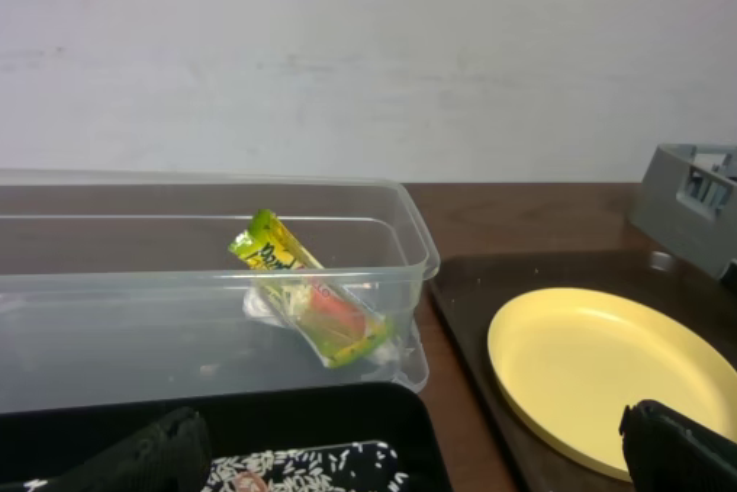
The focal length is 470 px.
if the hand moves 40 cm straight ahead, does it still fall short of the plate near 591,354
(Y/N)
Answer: N
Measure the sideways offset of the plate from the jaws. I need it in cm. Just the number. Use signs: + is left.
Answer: -14.0
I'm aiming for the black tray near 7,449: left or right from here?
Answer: left
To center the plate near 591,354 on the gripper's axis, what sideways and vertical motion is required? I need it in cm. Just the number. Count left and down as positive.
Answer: [-14.0, 15.5]
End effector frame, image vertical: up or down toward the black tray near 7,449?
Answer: down
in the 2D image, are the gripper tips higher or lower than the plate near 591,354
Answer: lower
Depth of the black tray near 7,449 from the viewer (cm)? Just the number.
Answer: 22.8
